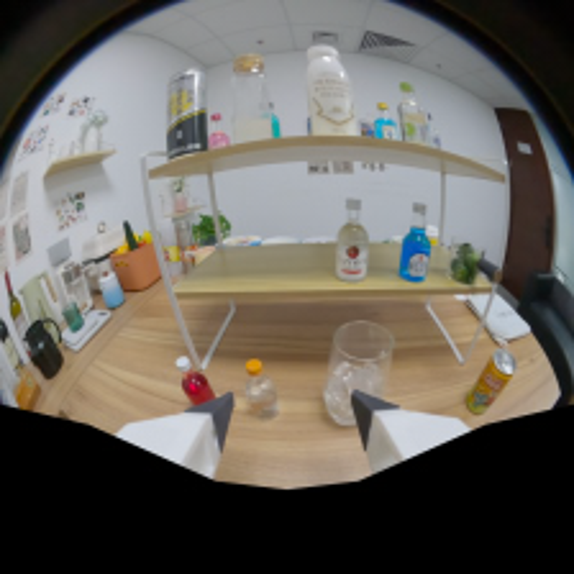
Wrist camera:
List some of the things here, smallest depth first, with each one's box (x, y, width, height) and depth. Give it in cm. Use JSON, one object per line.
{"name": "clear glass cup", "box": [446, 236, 38, 48], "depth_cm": 23.0}
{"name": "blue liquor bottle", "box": [400, 202, 30, 80], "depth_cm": 23.4}
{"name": "clear bottle with orange cap", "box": [246, 359, 33, 59], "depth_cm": 24.3}
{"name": "red bottle", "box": [177, 356, 38, 49], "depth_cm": 25.0}
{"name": "white bottle", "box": [336, 200, 33, 82], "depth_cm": 25.1}
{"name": "clear glass cup", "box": [323, 320, 72, 105], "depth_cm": 26.1}
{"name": "two-tier wooden shelf", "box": [141, 136, 364, 230], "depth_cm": 31.7}
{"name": "orange storage box", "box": [110, 243, 51, 49], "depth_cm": 63.2}

